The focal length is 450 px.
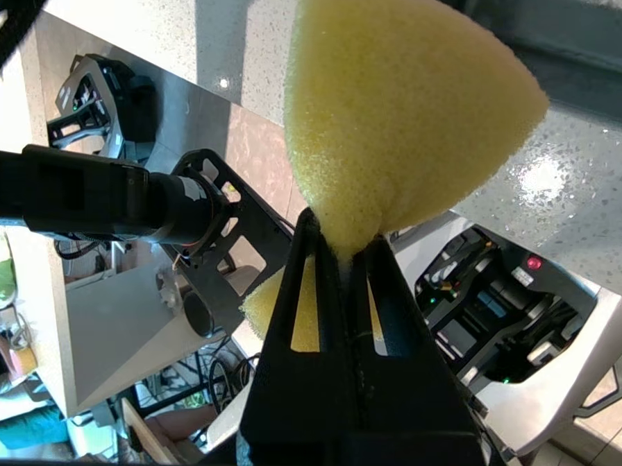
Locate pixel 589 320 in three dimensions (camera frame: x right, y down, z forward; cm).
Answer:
(60.3, 18.9, 98.6)

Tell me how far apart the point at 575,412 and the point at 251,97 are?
42.56 inches

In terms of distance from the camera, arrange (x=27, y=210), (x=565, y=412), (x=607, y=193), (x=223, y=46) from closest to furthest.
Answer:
(x=607, y=193)
(x=27, y=210)
(x=223, y=46)
(x=565, y=412)

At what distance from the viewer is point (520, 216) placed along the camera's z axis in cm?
32.3

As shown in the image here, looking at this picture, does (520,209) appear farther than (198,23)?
No

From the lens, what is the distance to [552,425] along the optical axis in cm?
111.0

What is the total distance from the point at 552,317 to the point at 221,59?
1.02 metres

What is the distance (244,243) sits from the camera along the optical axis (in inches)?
23.65

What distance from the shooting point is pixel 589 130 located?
11.35 inches

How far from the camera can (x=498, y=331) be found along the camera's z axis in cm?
106.0

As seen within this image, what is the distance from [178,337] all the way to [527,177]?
5.998ft

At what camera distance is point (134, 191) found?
47.0 centimetres

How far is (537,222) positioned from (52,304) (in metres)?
1.30

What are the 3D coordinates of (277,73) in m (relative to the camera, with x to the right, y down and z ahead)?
(-0.037, -0.168, 0.470)

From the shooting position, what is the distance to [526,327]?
1130 millimetres

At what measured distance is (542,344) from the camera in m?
1.14

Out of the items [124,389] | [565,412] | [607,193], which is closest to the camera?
[607,193]

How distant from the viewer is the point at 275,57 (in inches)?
18.23

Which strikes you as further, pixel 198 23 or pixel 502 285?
pixel 502 285

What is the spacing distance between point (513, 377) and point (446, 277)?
301 mm

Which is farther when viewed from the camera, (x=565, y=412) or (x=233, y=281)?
(x=565, y=412)

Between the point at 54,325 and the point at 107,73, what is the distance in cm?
187.1

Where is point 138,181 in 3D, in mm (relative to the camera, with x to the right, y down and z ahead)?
(-187, -57, 476)
